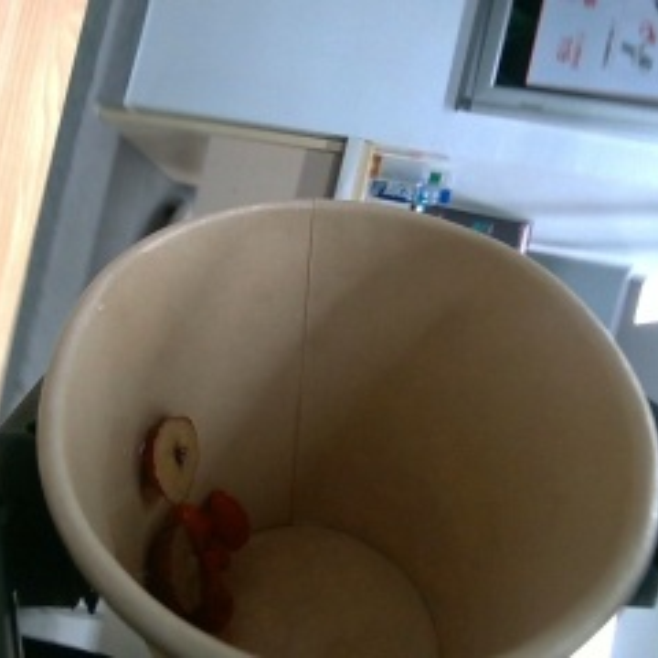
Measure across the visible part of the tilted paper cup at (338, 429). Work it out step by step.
Real span ≈ 7.1 cm
Edge pixels: (39, 429), (653, 429)
Span in pixels = 653 - 39 = 614 px
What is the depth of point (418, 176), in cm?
149.7
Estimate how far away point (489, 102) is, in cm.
135.2
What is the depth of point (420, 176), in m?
1.492
